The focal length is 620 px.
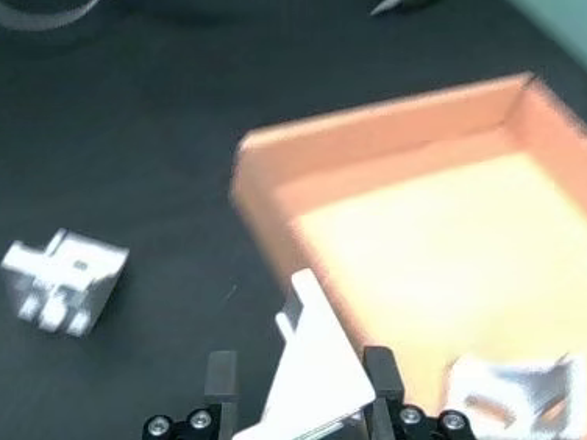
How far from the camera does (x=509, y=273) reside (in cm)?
33.8

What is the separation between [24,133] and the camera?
12.65 inches

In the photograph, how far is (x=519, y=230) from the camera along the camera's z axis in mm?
359

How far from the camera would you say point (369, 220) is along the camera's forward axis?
33.8 cm

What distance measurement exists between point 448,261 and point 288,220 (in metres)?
0.10

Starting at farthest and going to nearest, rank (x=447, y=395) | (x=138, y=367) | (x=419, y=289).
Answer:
(x=419, y=289), (x=447, y=395), (x=138, y=367)

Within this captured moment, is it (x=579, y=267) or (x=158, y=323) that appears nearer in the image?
(x=158, y=323)

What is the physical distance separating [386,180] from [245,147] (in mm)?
98

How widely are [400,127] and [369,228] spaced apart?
0.218 ft

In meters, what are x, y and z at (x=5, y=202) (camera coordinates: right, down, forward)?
(-0.141, -0.009, 0.293)

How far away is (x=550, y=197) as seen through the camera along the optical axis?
1.258ft

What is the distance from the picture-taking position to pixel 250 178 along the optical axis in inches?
11.90

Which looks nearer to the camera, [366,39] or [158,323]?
[158,323]

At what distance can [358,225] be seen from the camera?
333mm

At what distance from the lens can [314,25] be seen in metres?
0.45

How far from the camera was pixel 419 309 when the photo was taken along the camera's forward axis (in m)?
0.31

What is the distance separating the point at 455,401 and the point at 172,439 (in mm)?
174

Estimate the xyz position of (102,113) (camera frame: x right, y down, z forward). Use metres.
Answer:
(-0.110, -0.061, 0.343)

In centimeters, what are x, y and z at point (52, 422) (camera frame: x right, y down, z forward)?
(-9.4, 7.8, 23.9)

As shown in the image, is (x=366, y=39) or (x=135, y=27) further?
(x=366, y=39)

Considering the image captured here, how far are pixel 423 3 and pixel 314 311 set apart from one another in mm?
404

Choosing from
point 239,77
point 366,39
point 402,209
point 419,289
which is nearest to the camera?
point 419,289
